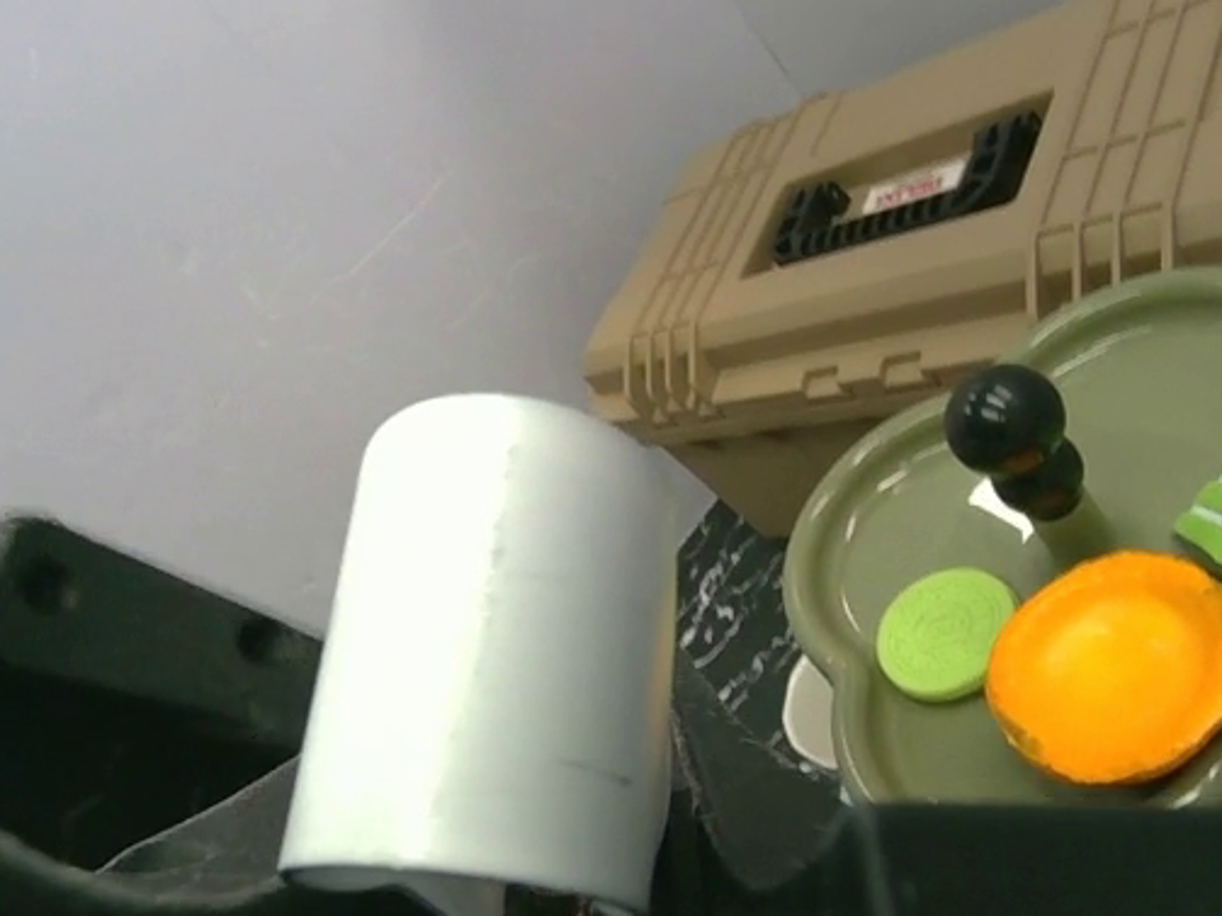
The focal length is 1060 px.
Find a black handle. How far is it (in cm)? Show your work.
Pixel: (1004, 414)
Edges: (988, 474), (1062, 400)
Apparent span = √((1062 - 988)² + (474 - 400)²) = 105 px
True span ≈ 2.5 cm
Distance = focal length · true span / apparent span = 1060 · 2.5 / 105 = 25.2 cm
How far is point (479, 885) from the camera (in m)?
0.077
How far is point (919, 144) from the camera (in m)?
0.561
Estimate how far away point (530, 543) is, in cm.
8.6
